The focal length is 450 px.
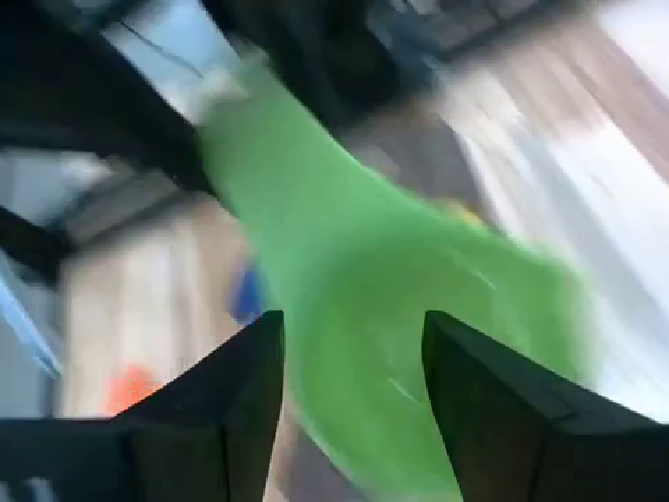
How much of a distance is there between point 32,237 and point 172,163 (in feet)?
1.299

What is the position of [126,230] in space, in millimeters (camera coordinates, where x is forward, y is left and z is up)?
(460, 218, 21)

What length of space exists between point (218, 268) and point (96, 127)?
0.967ft

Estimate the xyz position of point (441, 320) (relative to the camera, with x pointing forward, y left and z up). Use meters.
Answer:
(0.099, -0.023, -0.015)

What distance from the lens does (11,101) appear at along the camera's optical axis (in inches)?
3.76

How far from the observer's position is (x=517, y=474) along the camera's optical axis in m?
0.067

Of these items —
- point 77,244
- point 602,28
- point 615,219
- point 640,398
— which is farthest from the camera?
point 77,244

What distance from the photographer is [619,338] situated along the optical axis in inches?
10.37

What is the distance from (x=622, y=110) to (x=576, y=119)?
2.8 centimetres

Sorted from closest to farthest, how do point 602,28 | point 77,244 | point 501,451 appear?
point 501,451
point 602,28
point 77,244

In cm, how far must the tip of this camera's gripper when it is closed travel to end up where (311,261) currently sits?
2.4

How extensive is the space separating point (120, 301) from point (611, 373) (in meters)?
0.398

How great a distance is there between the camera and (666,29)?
33.2 centimetres

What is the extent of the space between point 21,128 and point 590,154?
1.082 feet

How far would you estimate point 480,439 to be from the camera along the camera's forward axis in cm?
7.8

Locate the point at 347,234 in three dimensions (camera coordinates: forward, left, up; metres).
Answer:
(0.123, -0.003, 0.004)

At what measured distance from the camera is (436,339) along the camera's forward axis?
9.4cm

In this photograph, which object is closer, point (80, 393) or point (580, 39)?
point (580, 39)

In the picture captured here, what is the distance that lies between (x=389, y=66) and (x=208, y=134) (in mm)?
279

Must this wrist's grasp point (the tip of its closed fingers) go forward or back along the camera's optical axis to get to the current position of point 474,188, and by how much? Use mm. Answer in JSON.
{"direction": "forward", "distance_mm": 228}

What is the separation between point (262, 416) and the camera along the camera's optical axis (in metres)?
0.081

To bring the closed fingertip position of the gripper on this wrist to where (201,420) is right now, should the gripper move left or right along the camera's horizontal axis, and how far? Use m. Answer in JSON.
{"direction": "left", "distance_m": 0.022}

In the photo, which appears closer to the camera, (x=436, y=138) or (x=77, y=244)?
(x=436, y=138)

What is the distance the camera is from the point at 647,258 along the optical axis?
27.5 centimetres

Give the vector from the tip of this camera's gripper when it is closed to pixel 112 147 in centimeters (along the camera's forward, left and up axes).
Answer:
(0.6, 6.4, 4.6)

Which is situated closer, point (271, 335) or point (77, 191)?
point (271, 335)

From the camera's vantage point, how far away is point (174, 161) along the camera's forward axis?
0.417ft
